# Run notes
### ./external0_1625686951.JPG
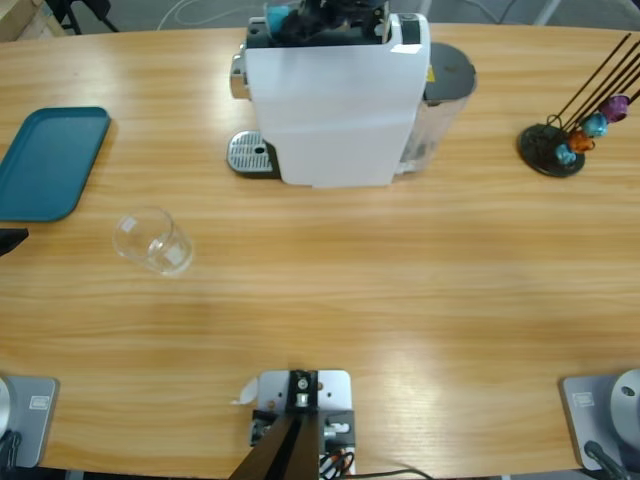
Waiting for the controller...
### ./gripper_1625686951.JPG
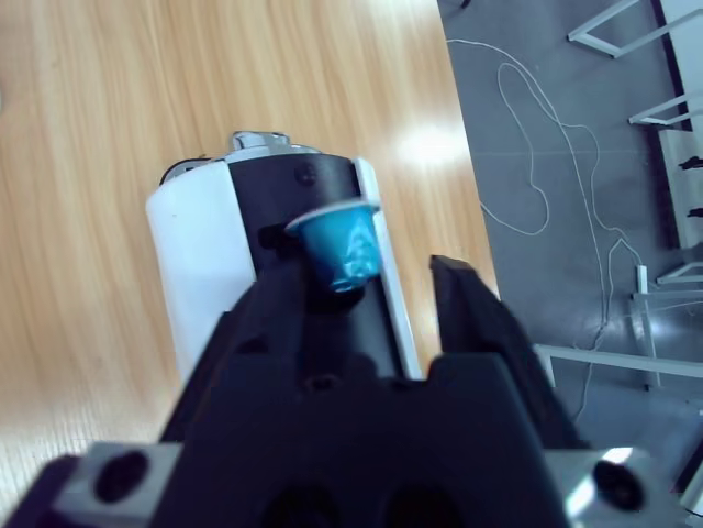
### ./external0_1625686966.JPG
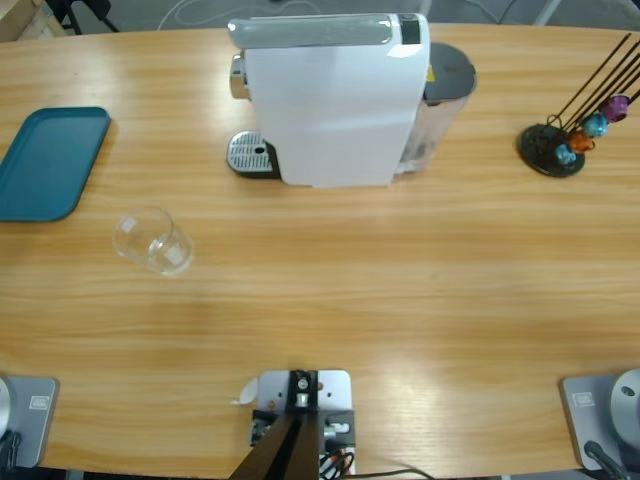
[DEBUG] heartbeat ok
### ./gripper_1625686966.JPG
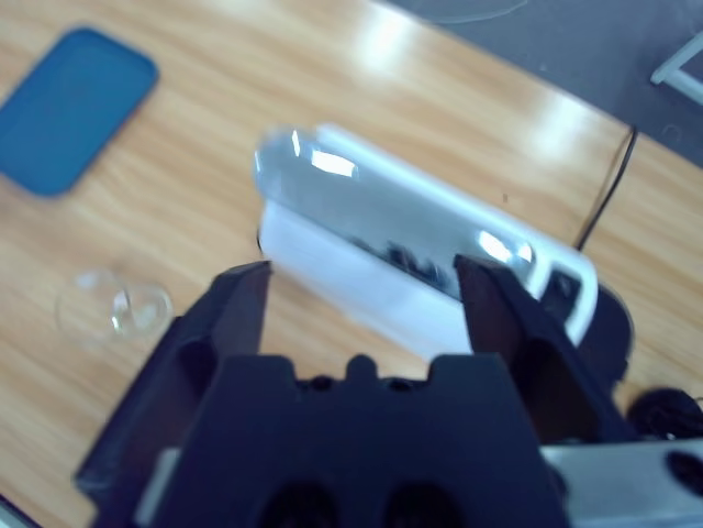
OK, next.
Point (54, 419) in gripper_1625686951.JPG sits 23.8 cm from the camera.
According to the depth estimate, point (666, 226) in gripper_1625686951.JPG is 282.4 cm from the camera.
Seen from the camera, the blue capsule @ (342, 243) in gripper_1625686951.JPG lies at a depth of 11.2 cm.
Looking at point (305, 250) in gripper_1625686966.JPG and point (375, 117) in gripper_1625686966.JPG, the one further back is point (375, 117) in gripper_1625686966.JPG.
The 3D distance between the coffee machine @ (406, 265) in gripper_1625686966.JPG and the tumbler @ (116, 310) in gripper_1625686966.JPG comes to 37.9 cm.
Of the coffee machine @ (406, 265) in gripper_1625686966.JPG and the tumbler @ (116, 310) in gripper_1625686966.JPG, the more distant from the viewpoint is the tumbler.
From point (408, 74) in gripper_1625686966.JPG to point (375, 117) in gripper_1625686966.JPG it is 8.2 cm.
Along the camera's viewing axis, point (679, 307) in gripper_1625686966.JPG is 40.7 cm out.
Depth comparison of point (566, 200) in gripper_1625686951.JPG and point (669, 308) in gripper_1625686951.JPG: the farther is point (669, 308) in gripper_1625686951.JPG.
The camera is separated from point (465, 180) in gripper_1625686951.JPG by 48.0 cm.
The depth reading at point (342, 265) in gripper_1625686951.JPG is 11.1 cm.
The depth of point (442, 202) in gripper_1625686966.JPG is 19.0 cm.
